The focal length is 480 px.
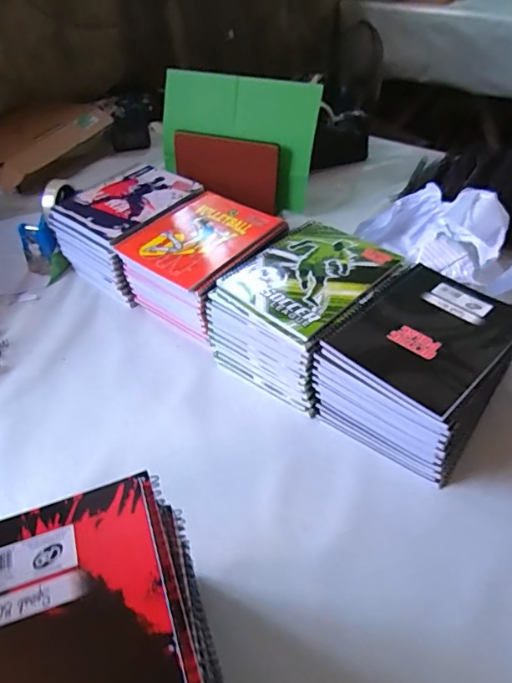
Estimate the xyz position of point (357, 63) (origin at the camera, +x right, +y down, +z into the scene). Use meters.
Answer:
(0.306, -0.850, 1.513)

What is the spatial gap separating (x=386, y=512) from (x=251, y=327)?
0.827 ft

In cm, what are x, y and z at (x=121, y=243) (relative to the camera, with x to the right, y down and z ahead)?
(-18.9, -13.6, 66.2)

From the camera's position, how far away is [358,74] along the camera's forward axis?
1.527 meters

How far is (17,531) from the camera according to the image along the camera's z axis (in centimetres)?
27.0

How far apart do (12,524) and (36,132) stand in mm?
1038

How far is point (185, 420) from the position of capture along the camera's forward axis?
23.25 inches

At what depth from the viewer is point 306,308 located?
57.5 centimetres

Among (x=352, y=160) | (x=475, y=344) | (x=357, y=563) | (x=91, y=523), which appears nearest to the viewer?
(x=91, y=523)

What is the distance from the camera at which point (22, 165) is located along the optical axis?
0.945 m

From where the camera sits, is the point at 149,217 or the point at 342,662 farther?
the point at 149,217

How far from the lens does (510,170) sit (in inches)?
34.83

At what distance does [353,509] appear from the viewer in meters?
0.516

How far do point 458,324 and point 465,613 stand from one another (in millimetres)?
287

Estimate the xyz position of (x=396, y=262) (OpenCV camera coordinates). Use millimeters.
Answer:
(179, -103, 642)

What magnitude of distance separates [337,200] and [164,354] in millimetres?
512

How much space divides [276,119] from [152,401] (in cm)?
51.0

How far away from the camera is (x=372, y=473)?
21.29 inches

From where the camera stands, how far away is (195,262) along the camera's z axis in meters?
0.643

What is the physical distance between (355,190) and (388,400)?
0.614 metres

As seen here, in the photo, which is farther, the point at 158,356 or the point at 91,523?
the point at 158,356

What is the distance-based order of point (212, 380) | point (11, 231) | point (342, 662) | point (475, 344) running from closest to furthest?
point (342, 662) < point (475, 344) < point (212, 380) < point (11, 231)

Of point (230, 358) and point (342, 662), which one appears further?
point (230, 358)
